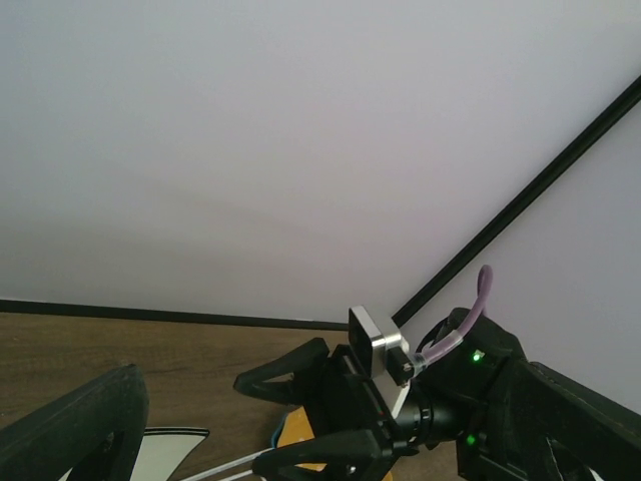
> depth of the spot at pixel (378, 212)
Roughly 0.753 meters.
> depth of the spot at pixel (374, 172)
Roughly 0.671 meters.
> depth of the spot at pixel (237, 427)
Roughly 0.559 meters.
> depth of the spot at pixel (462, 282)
Roughly 1.033 meters.
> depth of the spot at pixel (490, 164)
Roughly 0.821 meters.
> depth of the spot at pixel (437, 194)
Roughly 0.807 meters.
